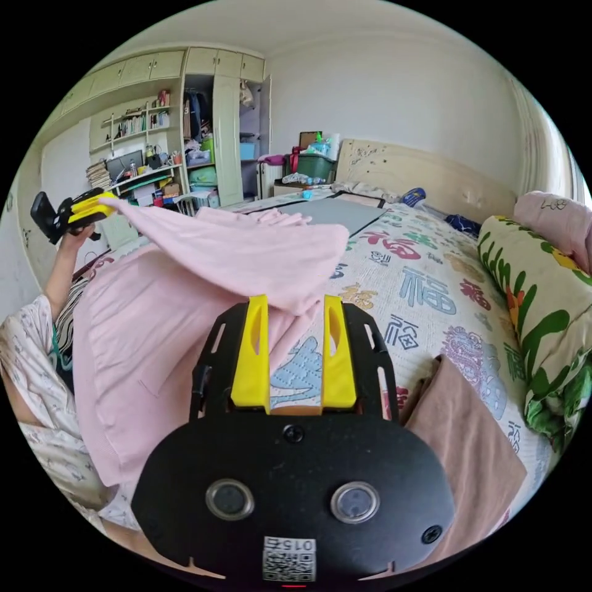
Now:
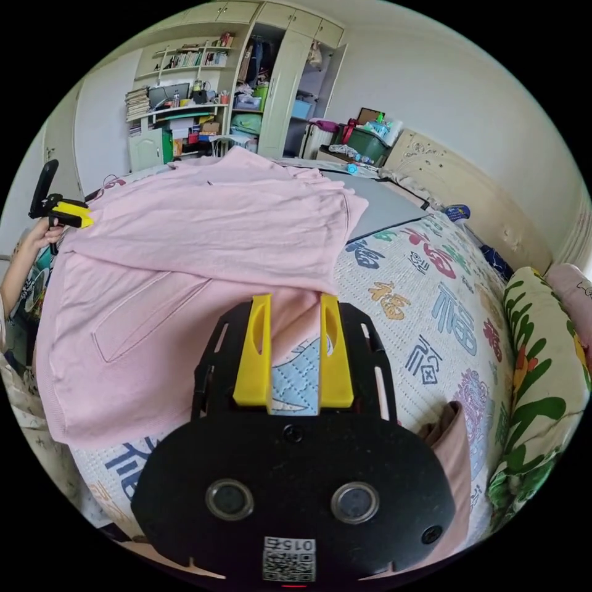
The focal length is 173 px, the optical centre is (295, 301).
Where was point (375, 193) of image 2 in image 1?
[333, 210]
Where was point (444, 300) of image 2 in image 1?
[411, 279]
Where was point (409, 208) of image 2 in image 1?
[367, 212]
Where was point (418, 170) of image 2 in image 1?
[366, 173]
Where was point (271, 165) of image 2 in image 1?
[236, 216]
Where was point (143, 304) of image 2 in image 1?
[173, 350]
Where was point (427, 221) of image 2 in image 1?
[385, 217]
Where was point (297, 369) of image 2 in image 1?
[297, 365]
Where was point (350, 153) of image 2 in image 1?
[302, 179]
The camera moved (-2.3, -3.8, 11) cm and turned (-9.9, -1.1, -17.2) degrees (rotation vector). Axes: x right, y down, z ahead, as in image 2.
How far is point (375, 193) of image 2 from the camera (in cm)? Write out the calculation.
Same point in image 1: (333, 210)
Lens distortion: too large to triangulate
Estimated depth ≈ 102.8 cm
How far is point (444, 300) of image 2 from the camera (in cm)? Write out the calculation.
Same point in image 1: (411, 279)
Lens distortion: too large to triangulate
Estimated depth ≈ 45.4 cm
